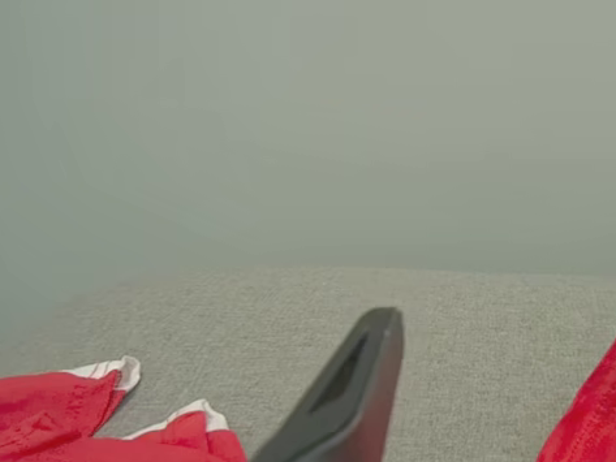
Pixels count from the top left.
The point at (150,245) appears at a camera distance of 0.85 meters.
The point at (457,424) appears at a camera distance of 0.27 meters.
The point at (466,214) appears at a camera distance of 0.70 meters.
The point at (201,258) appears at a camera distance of 0.83 meters.
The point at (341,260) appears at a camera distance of 0.78 meters.
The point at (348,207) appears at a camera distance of 0.75 meters.
